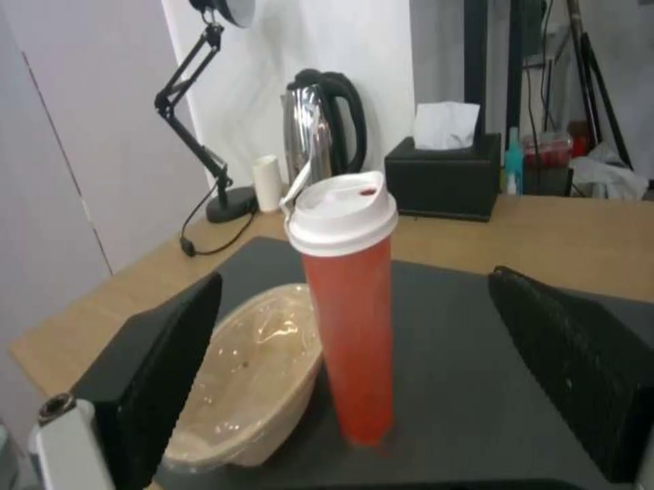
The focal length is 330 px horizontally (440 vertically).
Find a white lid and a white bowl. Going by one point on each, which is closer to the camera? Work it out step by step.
White lid: at (346, 213), depth ≈ 24.2 cm
White bowl: at (253, 386), depth ≈ 38.7 cm
Depths: 24.2 < 38.7
Answer: white lid
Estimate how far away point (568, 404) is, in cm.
8.7
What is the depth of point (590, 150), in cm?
239.8
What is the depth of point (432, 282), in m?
0.507
